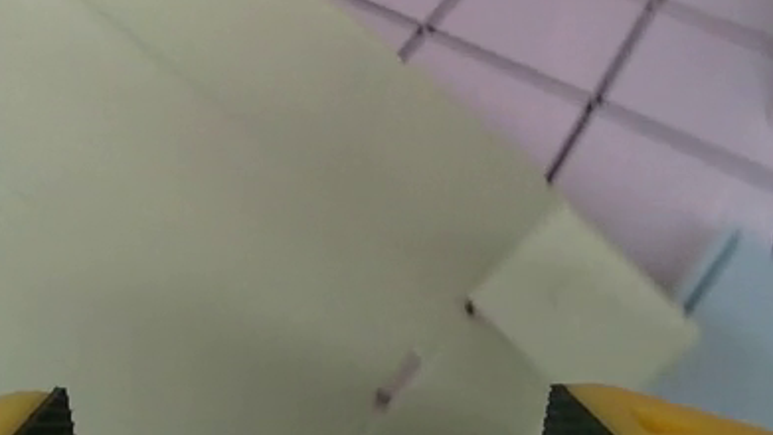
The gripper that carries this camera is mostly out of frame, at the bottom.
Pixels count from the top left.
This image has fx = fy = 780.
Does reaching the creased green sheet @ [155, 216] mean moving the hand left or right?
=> left
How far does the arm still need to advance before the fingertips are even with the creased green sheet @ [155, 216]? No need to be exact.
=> 8 cm
